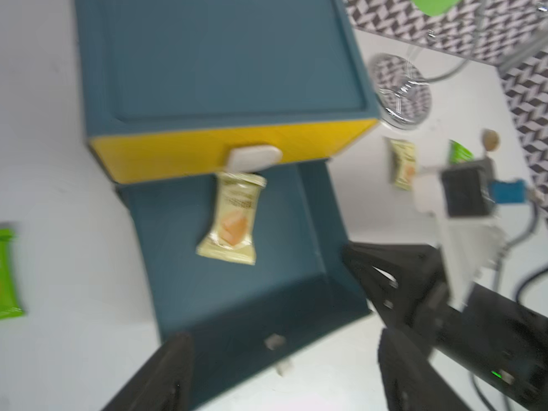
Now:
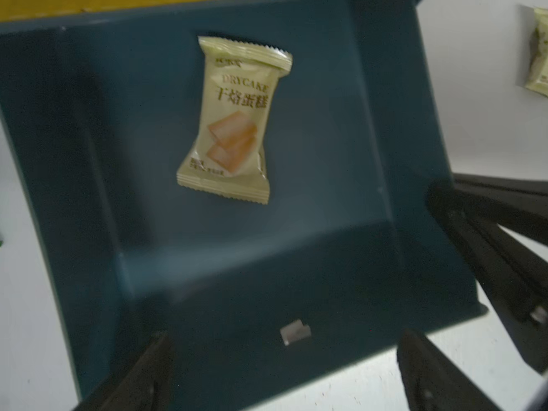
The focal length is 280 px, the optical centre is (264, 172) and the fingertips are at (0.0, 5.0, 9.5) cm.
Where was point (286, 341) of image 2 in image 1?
[270, 347]
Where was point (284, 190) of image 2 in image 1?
[263, 255]
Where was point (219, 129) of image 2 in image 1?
[226, 221]
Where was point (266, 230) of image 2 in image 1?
[253, 280]
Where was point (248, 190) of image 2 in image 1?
[242, 256]
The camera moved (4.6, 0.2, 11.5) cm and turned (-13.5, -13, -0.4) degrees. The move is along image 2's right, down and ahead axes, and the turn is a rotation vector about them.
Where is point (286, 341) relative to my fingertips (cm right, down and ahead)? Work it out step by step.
Match in image 1: (270, 347)
Lens distortion: small, but non-square pixels can throw off triangulation
Estimated depth: about 17.6 cm
Right of the camera: about 1.4 cm
Down from the camera: about 9.9 cm
From the fingertips = (right, down, depth) - fingertips = (1.4, 9.9, 17.6) - (0.0, 5.0, 9.5) = (1.4, 4.9, 8.1) cm
Would the fingertips close on that exact spot? no
